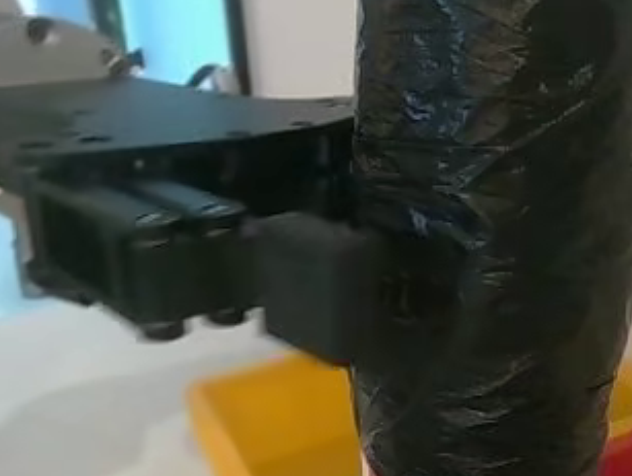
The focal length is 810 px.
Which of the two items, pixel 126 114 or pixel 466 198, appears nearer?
pixel 466 198

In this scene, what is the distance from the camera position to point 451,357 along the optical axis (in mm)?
113

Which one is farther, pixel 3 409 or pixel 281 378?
pixel 3 409

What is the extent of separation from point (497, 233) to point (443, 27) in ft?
0.086

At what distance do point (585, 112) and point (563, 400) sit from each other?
4.4 cm

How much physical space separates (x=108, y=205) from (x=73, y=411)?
0.514m

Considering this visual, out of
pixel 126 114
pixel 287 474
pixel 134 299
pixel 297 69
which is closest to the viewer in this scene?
pixel 134 299

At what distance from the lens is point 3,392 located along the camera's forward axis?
642mm

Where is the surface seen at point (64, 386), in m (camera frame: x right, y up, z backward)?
(-0.190, -0.114, -0.641)

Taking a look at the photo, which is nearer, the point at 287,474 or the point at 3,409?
the point at 287,474

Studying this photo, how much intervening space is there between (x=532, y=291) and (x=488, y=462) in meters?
0.030

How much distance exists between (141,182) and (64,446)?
466 mm

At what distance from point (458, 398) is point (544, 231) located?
2.9cm

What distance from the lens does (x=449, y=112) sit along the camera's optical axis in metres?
0.102

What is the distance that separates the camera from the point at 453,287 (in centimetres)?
11.0

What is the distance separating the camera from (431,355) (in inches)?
4.53

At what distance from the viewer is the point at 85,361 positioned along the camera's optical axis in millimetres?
672

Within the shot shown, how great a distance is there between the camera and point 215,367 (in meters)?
0.646

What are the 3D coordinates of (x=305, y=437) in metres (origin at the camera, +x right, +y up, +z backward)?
(-0.007, -0.130, -0.525)

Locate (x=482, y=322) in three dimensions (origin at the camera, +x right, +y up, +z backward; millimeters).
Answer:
(23, -12, -110)

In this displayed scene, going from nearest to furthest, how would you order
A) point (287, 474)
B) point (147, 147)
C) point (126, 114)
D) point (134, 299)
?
1. point (134, 299)
2. point (147, 147)
3. point (126, 114)
4. point (287, 474)

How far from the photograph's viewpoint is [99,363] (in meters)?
0.669

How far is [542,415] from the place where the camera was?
116mm
